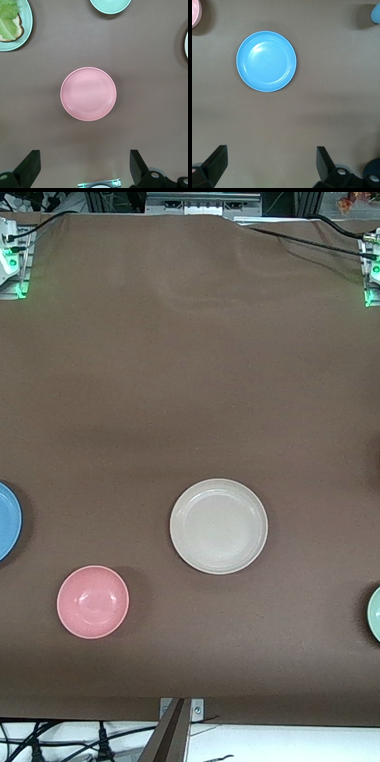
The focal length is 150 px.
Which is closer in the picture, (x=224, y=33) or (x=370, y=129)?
(x=224, y=33)

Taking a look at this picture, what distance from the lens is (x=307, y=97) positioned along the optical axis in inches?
21.94

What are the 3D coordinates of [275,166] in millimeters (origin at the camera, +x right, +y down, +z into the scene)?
(-44, 296, 617)

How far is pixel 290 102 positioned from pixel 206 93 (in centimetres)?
30.9

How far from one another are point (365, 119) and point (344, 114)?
8.5cm

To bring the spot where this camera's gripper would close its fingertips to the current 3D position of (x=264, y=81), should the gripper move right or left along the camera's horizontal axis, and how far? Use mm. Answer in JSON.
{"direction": "left", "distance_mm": 63}

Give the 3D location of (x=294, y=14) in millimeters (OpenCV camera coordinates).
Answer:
(29, -262, 497)

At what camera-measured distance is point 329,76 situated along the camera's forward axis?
21.40 inches

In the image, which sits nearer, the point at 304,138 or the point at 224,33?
the point at 224,33

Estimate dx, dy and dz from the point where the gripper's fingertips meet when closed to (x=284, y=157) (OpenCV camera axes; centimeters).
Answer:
(0.6, 19.7, 44.6)

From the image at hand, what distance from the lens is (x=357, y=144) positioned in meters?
0.60

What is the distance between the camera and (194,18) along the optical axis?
48.1cm

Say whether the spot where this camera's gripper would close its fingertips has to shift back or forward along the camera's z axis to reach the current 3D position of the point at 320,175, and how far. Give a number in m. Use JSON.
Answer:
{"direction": "back", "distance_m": 0.031}

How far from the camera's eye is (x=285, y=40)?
1.614 feet

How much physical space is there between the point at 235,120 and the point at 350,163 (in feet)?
1.64

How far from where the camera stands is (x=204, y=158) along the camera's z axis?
1.974 ft

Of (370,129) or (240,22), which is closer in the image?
(240,22)

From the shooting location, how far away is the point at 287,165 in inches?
24.32

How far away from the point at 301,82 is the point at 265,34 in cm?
20.2

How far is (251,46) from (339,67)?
313 millimetres

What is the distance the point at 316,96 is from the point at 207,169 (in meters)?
0.48

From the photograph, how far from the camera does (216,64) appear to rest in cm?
52.4

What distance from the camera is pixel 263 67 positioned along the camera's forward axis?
52.4 cm

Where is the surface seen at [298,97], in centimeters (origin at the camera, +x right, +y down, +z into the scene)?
(4.6, 1.5, 55.7)

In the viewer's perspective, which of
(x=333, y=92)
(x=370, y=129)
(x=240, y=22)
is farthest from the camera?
(x=370, y=129)

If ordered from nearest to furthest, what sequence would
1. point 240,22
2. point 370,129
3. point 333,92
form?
1. point 240,22
2. point 333,92
3. point 370,129

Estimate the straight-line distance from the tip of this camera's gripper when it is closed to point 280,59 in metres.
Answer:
0.40
